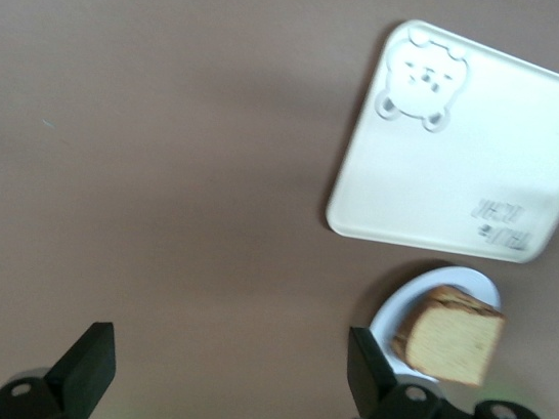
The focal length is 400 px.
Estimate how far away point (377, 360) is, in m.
0.124
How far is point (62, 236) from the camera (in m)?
0.441
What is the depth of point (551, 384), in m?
0.780
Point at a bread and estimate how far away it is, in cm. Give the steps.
Pixel: (448, 335)
Opposite edges: (408, 315), (491, 357)
Apparent size = sqrt((491 - 408)^2 + (357 - 315)^2) = 93 px
True size: about 13.8 cm
Distance from the camera = focal length * true size / apparent size = 400 * 13.8 / 93 = 59.4 cm
